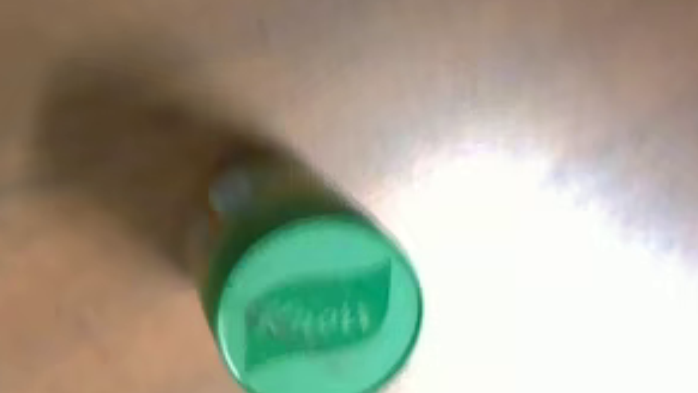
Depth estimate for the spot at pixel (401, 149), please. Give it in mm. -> 326 mm
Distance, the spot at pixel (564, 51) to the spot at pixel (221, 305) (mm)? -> 186 mm
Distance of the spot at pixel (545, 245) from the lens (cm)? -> 35.9 cm
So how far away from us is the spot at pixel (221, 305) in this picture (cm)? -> 23.0 cm
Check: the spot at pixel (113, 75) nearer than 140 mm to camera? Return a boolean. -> False
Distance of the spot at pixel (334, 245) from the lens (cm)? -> 23.5 cm
